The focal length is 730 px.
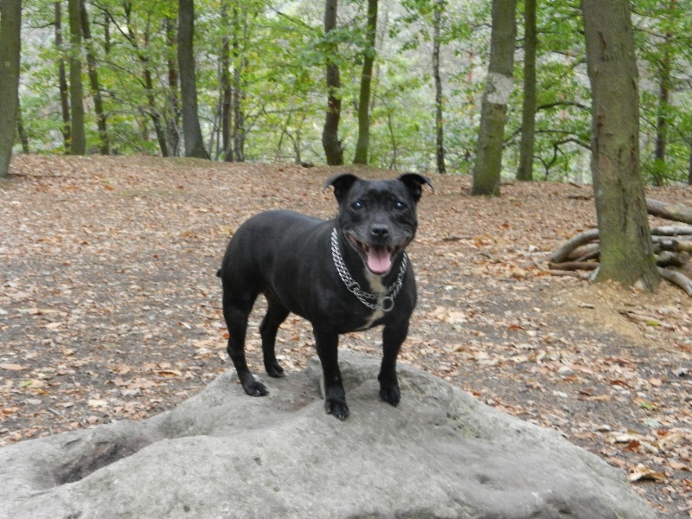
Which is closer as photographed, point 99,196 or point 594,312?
point 594,312

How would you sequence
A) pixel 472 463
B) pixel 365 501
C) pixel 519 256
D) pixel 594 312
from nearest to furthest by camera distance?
pixel 365 501, pixel 472 463, pixel 594 312, pixel 519 256

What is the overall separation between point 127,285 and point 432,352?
389 cm

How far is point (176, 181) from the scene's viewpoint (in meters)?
16.2

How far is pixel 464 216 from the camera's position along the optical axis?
527 inches

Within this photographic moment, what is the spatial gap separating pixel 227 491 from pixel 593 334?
551cm

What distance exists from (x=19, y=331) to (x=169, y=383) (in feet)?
6.14

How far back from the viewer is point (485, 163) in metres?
14.7

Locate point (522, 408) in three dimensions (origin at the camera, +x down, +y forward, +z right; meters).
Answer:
(1.26, 6.13, 1.48)

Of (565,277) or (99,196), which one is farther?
(99,196)

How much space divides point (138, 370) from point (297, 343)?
5.36ft

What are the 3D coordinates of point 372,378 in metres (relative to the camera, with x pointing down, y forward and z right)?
(0.75, 4.59, 0.17)

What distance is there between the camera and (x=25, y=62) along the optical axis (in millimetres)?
23891

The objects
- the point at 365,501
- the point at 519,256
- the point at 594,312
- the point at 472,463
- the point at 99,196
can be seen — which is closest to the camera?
the point at 365,501

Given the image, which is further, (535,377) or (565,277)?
(565,277)

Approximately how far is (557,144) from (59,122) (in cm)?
1804

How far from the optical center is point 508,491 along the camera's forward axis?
3.57 metres

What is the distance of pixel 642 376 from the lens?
6.77 m

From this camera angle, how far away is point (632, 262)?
8.62 m

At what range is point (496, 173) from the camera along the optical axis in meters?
15.0

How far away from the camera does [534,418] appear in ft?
19.6

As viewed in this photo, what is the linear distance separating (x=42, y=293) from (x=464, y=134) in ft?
66.2

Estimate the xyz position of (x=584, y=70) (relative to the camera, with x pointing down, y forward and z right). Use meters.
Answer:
(-7.08, 27.25, 8.92)
